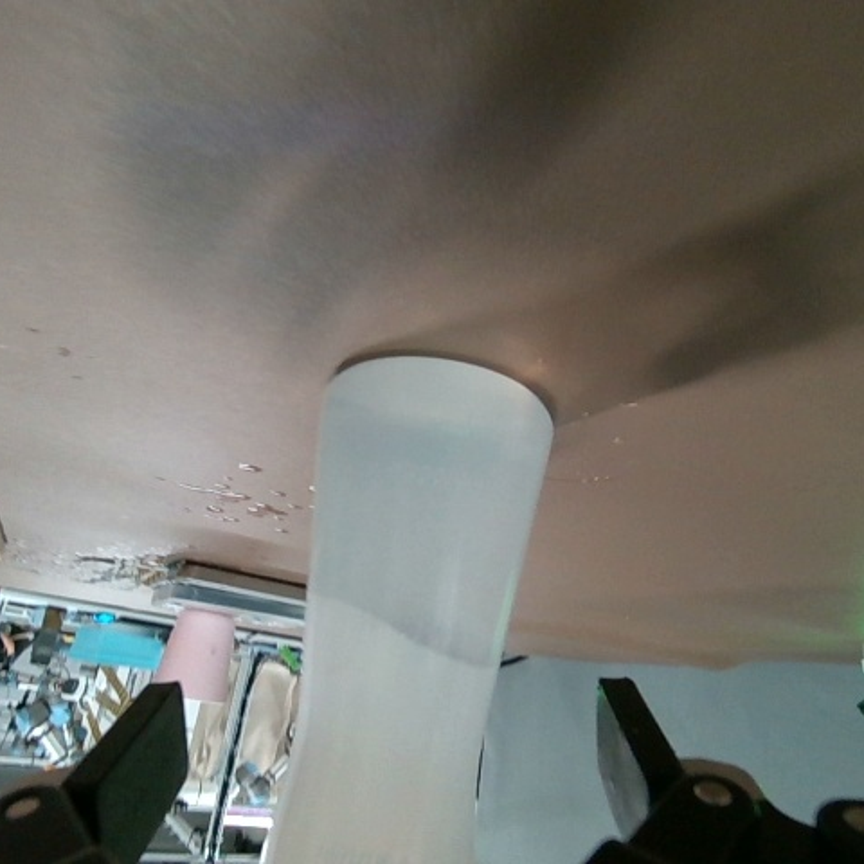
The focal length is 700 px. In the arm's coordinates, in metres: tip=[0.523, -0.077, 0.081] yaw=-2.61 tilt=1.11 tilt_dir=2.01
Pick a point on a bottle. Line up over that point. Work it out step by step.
Bottle: pixel (420, 611)
Where the gripper would land: (431, 472)
Offset right in the image ≈ 0.003 m
Offset up in the image ≈ -0.007 m
Image right, in the arm's axes = (cos(yaw), sin(yaw)) = (cos(-2.61), sin(-2.61)) = (-0.862, -0.507)
Image up, in the arm's axes = (-sin(yaw), cos(yaw)) = (0.507, -0.862)
Move = offset right * image right + offset up * image up = 0.003 * (-0.862, -0.507) + (-0.007) * (0.507, -0.862) = (-0.006, 0.005) m
Target = tip + move = (0.523, -0.077) + (-0.006, 0.005) = (0.517, -0.072) m
Length of the move = sqrt((-0.006)^2 + 0.005^2) = 0.008 m
Lined up before moving (within 0.02 m)? 0.008 < 0.02, so yes
